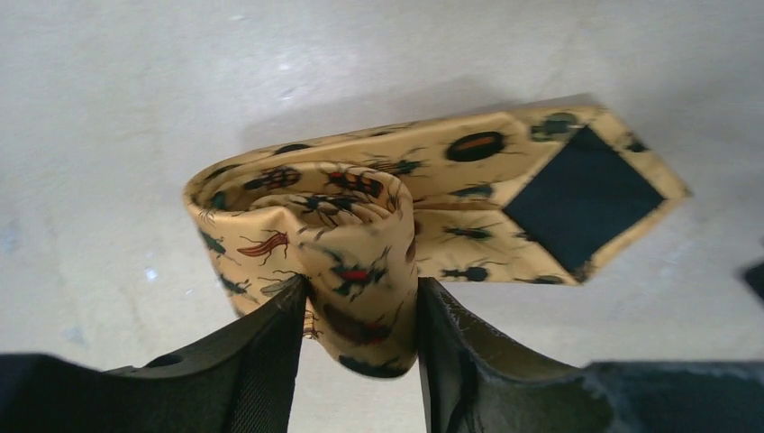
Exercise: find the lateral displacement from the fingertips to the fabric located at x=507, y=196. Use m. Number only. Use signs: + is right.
0.057

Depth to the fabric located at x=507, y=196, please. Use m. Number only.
0.158

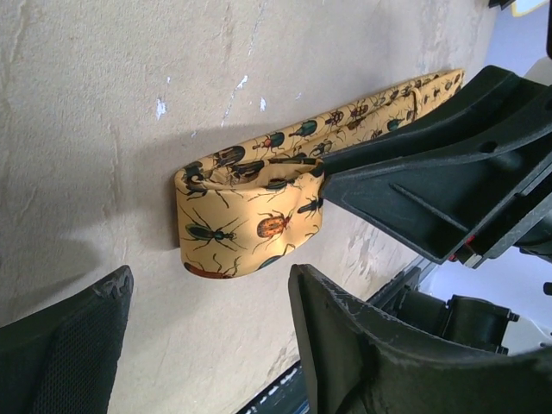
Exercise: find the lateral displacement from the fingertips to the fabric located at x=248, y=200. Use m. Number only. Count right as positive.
0.012

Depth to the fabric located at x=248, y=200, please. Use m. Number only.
0.155

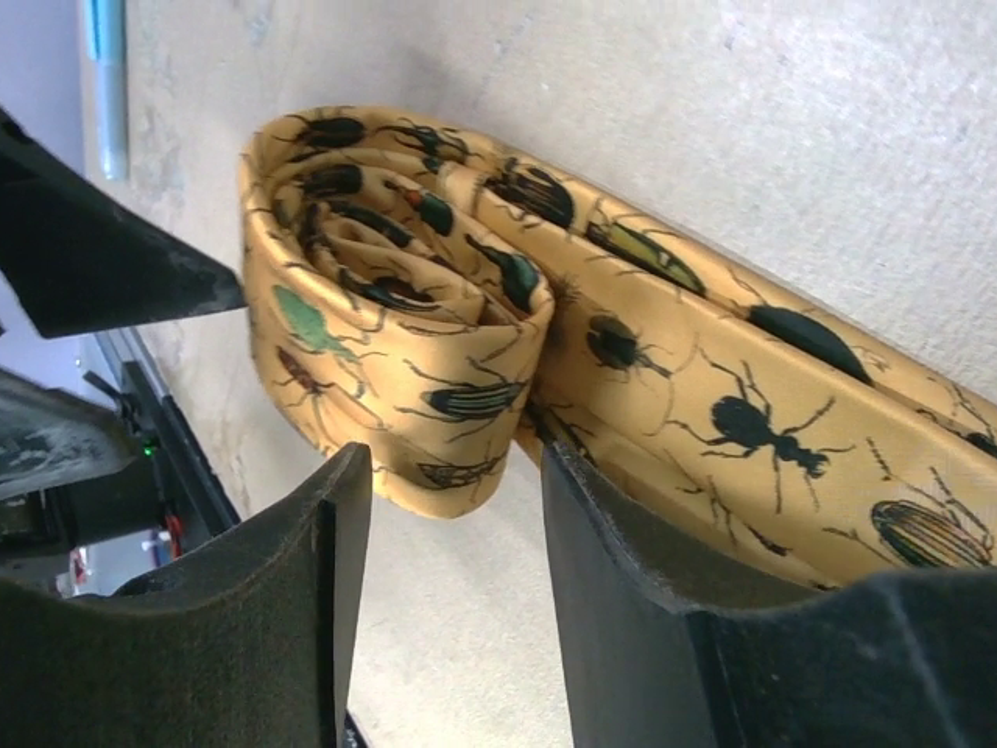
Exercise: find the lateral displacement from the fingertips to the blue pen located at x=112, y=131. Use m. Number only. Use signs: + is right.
-0.224

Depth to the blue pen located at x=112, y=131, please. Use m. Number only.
0.432

